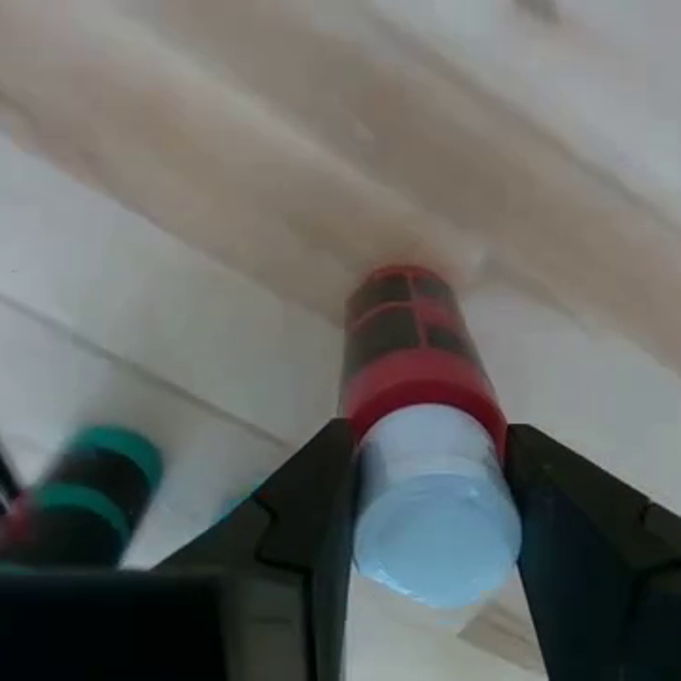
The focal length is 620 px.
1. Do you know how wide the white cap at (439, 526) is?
0.022 meters
